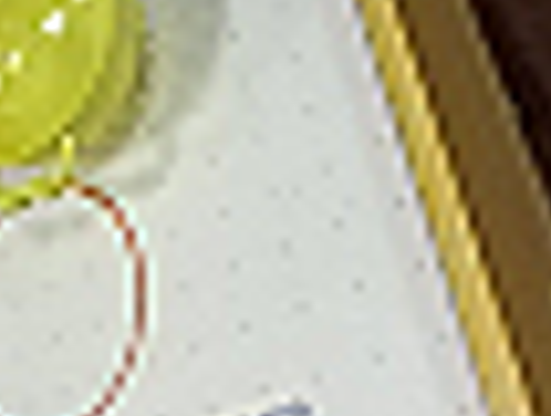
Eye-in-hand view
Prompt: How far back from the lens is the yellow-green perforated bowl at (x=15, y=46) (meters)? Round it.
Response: 0.46 meters

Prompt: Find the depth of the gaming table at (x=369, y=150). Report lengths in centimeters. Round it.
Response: 36 centimeters

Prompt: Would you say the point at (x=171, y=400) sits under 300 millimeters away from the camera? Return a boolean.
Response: false

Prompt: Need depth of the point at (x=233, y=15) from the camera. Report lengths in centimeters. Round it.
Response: 41 centimeters

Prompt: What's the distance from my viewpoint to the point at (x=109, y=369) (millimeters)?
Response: 406 millimeters

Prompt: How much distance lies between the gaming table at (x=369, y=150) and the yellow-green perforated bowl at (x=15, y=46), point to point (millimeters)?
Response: 199 millimeters

